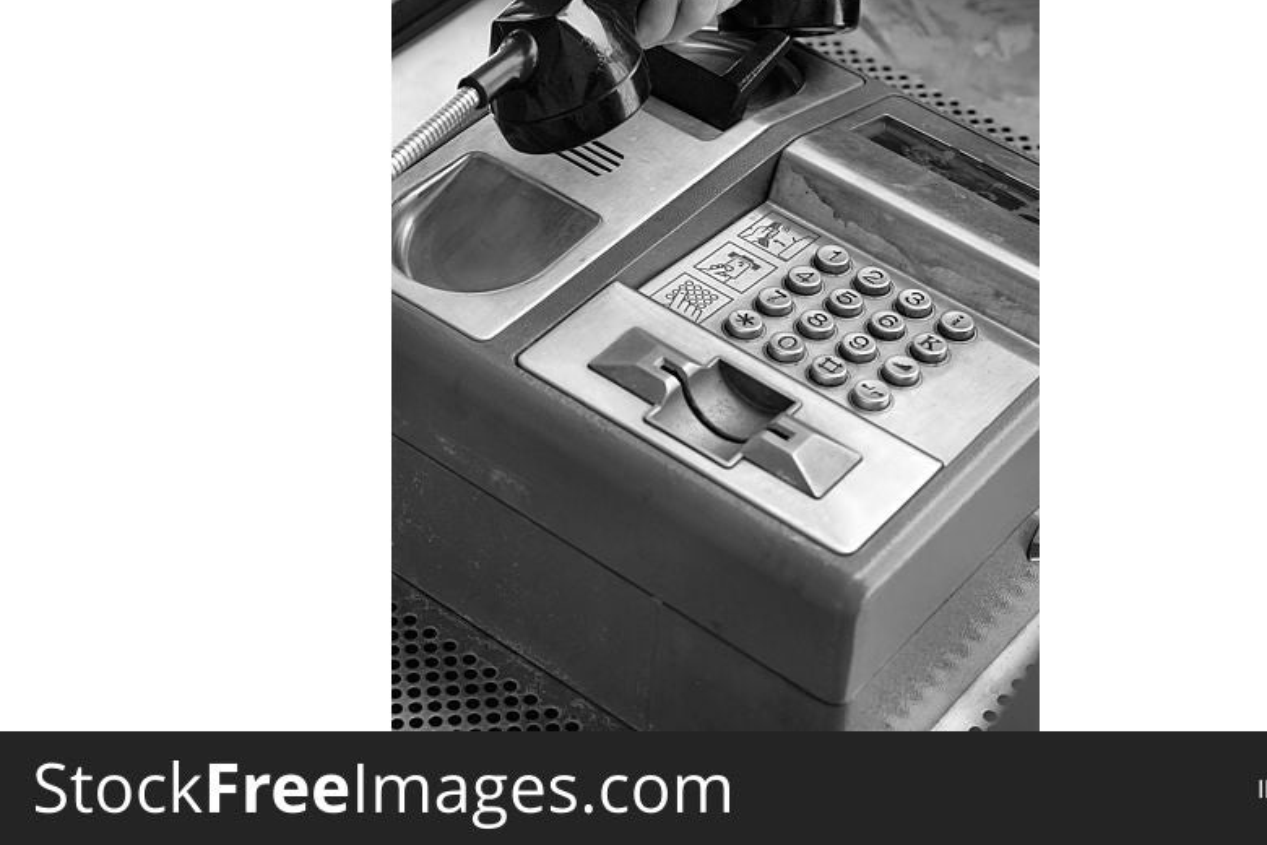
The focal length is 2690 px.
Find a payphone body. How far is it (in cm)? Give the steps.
Location: (720, 400)
Opposite edges: (393, 502), (1037, 303)
Size in pixels = √((1037 − 393)² + (502 − 303)²) = 674 px
Real size ≈ 32.4 cm
Distance from the camera = focal length × real size / size in pixels = 2690 × 32.4 / 674 = 129.3 cm
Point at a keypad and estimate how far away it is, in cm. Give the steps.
Location: (830, 319)
Opposite edges: (678, 264), (960, 368)
Size in pixels = √((960 − 678)² + (368 − 264)²) = 301 px
Real size ≈ 14.9 cm
Distance from the camera = focal length × real size / size in pixels = 2690 × 14.9 / 301 = 133.2 cm
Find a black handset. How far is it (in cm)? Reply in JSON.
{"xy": [611, 0], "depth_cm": 135.6}
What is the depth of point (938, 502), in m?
1.233
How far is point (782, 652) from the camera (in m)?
1.212
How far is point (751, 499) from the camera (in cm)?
121.8
